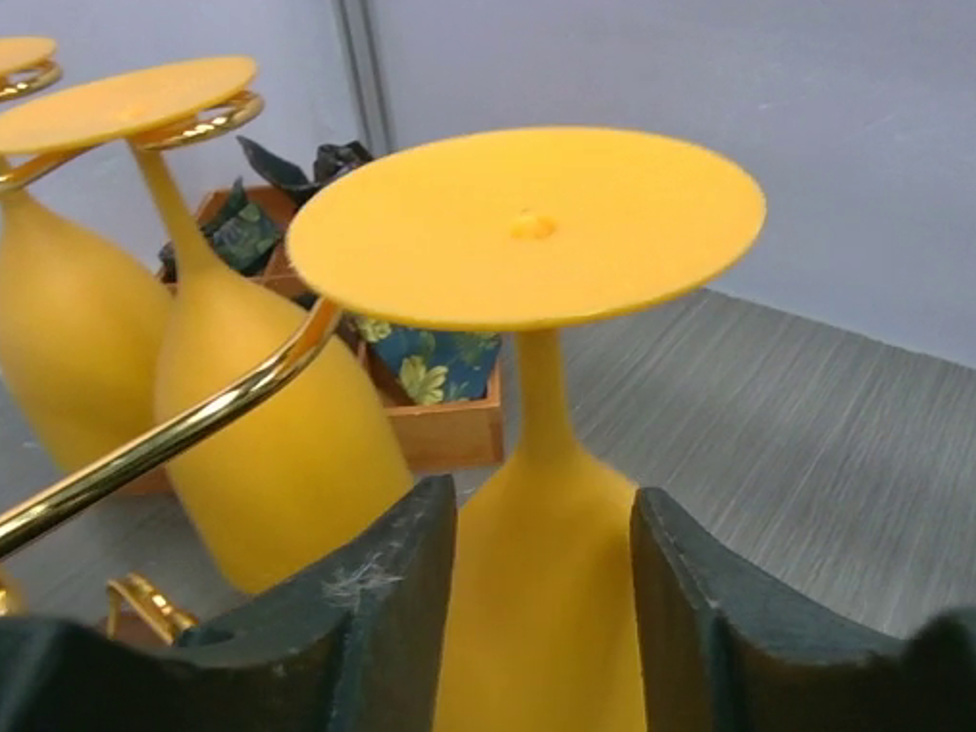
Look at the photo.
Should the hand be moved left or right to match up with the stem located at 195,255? left
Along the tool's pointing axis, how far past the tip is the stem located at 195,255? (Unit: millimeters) 107
